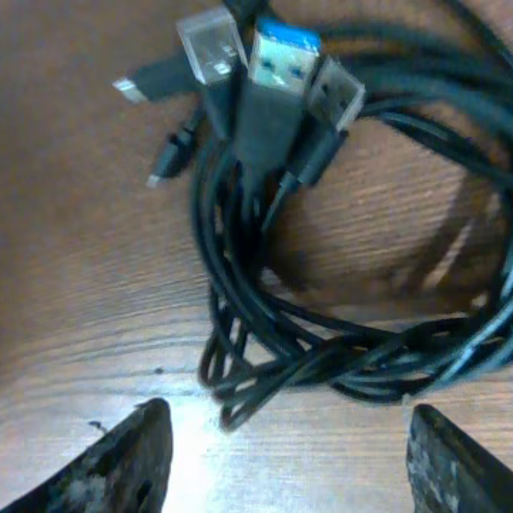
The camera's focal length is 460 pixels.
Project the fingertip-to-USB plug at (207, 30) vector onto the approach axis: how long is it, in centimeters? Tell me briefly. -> 4.7 centimetres.
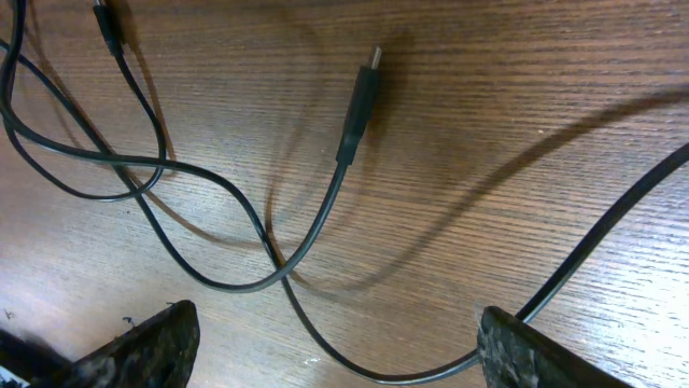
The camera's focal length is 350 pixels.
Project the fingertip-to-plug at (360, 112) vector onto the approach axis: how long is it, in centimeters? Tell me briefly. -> 4.9 centimetres.
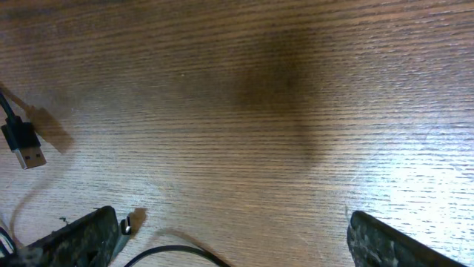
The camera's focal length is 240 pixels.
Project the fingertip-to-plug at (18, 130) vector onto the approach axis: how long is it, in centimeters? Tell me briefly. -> 6.4 centimetres.
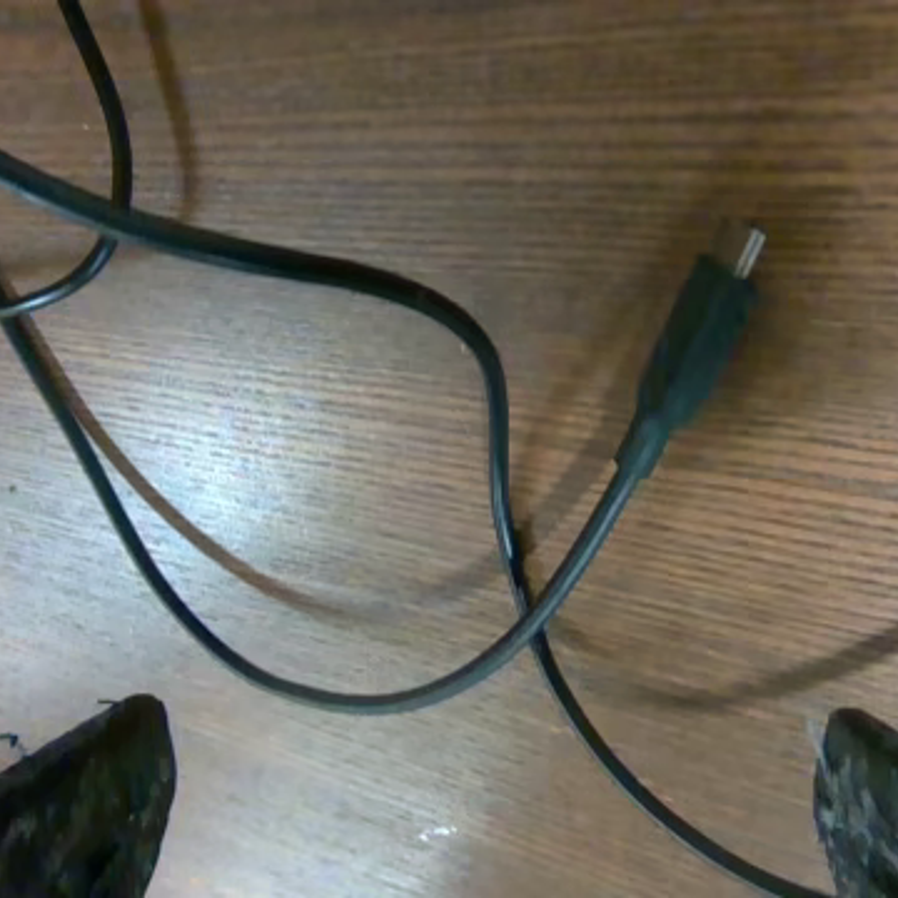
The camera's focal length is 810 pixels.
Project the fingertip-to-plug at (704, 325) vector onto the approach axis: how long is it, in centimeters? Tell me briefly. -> 4.4 centimetres.
